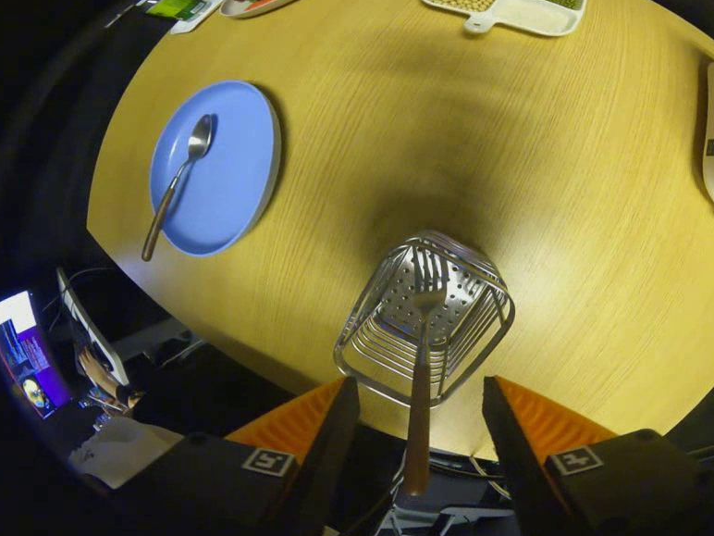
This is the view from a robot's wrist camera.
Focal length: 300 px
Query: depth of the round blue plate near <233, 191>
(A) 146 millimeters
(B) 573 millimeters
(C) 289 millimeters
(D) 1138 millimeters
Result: C
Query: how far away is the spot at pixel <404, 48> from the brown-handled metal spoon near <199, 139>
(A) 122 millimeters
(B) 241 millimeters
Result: B
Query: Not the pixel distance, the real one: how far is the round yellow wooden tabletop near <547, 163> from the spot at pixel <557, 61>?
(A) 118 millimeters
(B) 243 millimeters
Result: A
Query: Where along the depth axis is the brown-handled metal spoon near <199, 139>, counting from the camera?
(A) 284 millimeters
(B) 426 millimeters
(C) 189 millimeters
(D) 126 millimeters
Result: A
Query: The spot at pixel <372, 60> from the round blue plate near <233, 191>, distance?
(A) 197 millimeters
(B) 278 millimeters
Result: A
